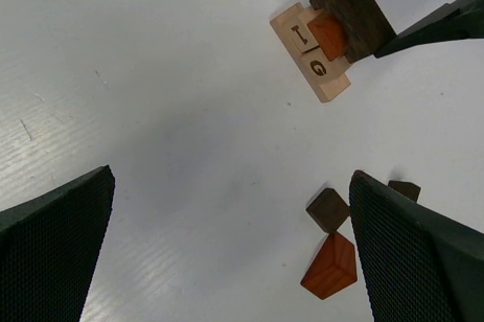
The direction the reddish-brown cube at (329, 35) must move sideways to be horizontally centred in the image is left.
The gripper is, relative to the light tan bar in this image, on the left.
